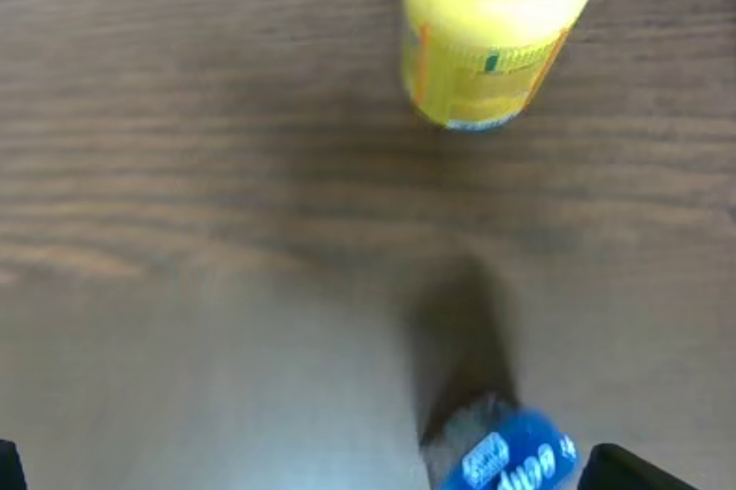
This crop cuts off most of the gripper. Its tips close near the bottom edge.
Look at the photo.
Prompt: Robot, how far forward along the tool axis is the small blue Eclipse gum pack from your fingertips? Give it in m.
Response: ~0.052 metres

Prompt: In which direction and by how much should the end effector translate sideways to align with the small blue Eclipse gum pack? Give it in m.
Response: right 0.056 metres

